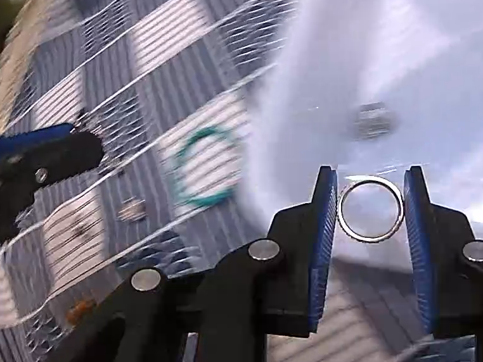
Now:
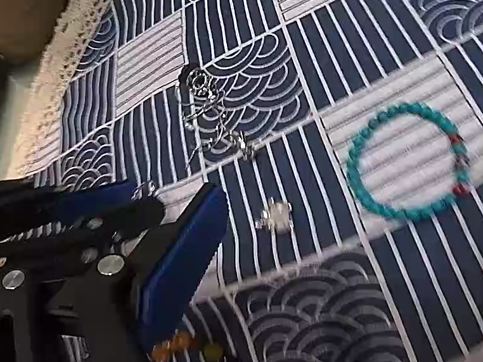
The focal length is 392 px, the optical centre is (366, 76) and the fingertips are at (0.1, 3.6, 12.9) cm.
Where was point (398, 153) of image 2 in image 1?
[202, 162]
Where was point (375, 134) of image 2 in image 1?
[189, 151]
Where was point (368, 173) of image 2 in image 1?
[182, 177]
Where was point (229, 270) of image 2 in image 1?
[105, 251]
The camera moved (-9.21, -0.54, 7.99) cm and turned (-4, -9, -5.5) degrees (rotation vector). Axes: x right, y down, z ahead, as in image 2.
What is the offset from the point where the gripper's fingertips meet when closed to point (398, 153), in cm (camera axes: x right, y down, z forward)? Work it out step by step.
In image 1: (202, 162)
Lens distortion: too large to triangulate
Estimated depth ≈ 18.8 cm
Right of the camera = (x - centre x) * depth / focal length = (398 - 366) * 18.8 / 392 = 1.5 cm
Down from the camera = (y - centre y) * depth / focal length = (153 - 76) * 18.8 / 392 = 3.7 cm
From the fingertips = (right, down, depth) - fingertips = (1.5, 3.7, 18.8) - (0.1, 3.6, 12.9) = (1.4, 0.1, 5.9) cm
Would closing now pinch that exact spot? no
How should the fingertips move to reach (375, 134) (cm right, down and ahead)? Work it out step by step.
In image 1: (189, 151)
Lens distortion: too large to triangulate
Estimated depth ≈ 19.7 cm
Right of the camera = (x - centre x) * depth / focal length = (375 - 366) * 19.7 / 392 = 0.5 cm
Down from the camera = (y - centre y) * depth / focal length = (134 - 76) * 19.7 / 392 = 2.9 cm
From the fingertips = (right, down, depth) - fingertips = (0.5, 2.9, 19.7) - (0.1, 3.6, 12.9) = (0.4, -0.7, 6.8) cm
Would closing now pinch that exact spot? no
